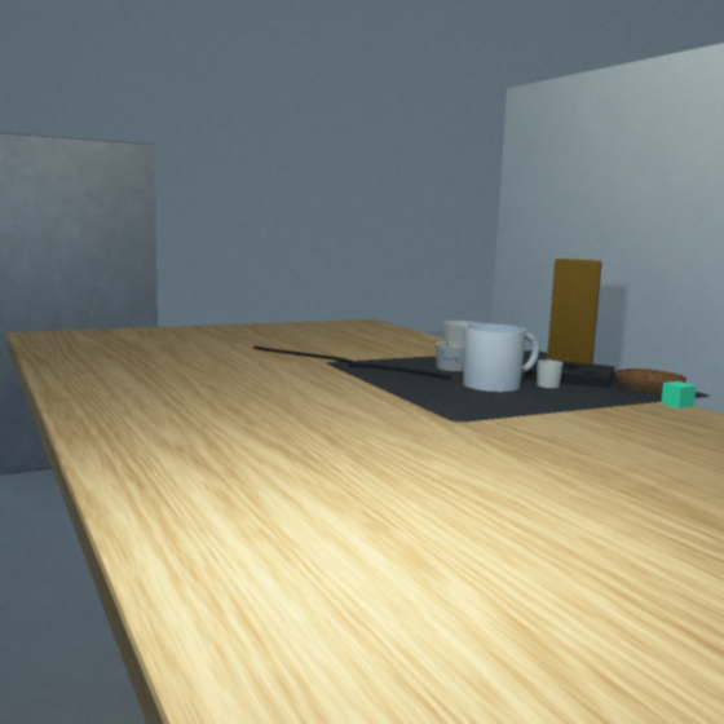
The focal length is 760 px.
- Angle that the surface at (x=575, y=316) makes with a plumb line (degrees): 0
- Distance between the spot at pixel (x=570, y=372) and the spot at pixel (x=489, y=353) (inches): 6
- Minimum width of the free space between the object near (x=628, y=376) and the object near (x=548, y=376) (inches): 3
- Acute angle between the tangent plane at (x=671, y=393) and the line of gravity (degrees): 1
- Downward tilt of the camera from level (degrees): 11
